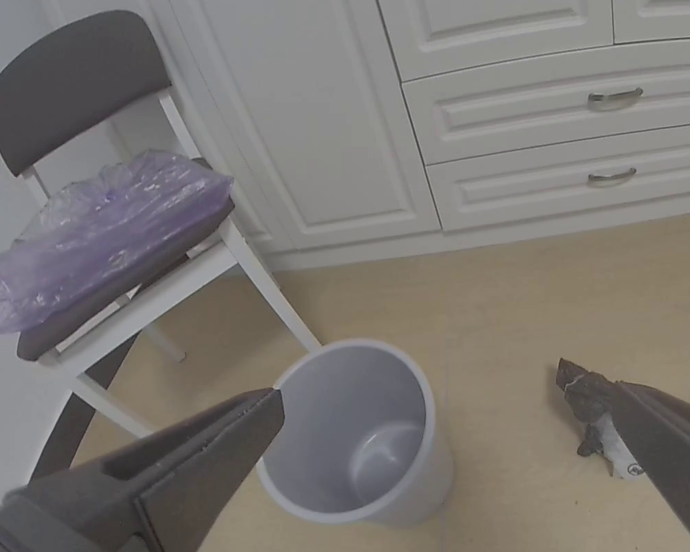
**Say whether pixel (364, 276) is located less than 0.7 m from the camera that shot this.
A. No B. Yes**
A.

**How far are pixel (462, 321) and pixel (531, 3) from each other?
A. 0.620 m B. 1.103 m**
A.

**Depth to pixel (169, 410), please.
A. 1.317 m B. 0.876 m**
B.

**Which object lies further away from the lens, pixel (566, 193) or pixel (336, 494)?
A. pixel (336, 494) B. pixel (566, 193)**
B.

**Depth to pixel (628, 103), please.
A. 0.470 m B. 0.214 m**
A.

**How far back from the lens is pixel (531, 3)?
A. 0.417 m B. 0.230 m C. 0.127 m**
A.

**Between pixel (628, 103) and pixel (169, 410), how far is it?
A. 0.790 m B. 1.913 m C. 1.229 m D. 0.508 m**
C.

